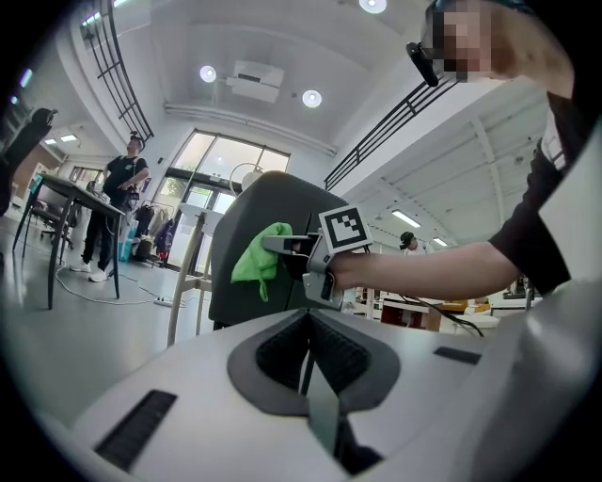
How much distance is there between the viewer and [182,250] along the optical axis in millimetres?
2950

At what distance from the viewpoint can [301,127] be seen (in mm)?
3916

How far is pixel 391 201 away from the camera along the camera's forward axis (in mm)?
3149

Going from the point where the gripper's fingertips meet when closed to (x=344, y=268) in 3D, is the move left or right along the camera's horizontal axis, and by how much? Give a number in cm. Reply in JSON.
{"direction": "right", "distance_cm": 6.0}

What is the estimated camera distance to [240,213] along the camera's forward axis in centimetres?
31.3

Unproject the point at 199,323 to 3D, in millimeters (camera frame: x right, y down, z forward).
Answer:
(-701, 570, 759)

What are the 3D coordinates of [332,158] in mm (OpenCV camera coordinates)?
(1058, -2920, 4658)

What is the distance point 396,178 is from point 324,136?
3029mm

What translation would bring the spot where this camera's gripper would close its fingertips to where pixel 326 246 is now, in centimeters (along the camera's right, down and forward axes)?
(2.7, -4.4, 9.9)

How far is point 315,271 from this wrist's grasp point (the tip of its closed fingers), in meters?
0.11

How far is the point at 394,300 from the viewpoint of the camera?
140.3 cm

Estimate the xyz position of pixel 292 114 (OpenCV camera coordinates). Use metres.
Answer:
(-0.343, -3.916, 3.584)

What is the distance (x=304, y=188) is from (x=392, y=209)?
3.99 metres

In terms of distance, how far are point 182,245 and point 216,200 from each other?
58.83 inches

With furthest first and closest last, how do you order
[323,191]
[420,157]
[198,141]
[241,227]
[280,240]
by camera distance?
[198,141]
[420,157]
[323,191]
[241,227]
[280,240]

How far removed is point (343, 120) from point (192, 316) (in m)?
5.38

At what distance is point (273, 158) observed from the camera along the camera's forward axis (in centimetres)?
440.1

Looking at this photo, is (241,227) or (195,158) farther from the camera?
(195,158)

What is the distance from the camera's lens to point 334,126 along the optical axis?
368.7 centimetres

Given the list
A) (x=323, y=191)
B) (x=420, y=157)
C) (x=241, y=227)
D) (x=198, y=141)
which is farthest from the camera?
(x=198, y=141)

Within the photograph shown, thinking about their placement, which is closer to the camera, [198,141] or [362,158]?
[362,158]

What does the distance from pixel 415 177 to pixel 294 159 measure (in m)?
3.62

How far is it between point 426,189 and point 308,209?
3.45 meters

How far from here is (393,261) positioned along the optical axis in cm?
20.4

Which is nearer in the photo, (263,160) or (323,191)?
(323,191)

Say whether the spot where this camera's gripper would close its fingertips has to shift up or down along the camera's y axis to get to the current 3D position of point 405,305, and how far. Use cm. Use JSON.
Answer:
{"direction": "down", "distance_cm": 63.8}

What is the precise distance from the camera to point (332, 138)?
4.14m
